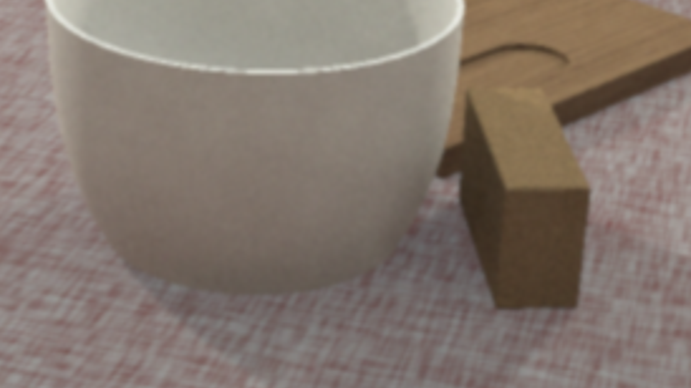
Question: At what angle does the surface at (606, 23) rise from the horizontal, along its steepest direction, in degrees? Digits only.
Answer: 0

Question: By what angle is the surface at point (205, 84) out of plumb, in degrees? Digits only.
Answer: 0

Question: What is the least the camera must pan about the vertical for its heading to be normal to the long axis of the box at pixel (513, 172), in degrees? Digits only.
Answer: 85

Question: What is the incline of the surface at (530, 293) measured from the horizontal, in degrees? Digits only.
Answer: 89

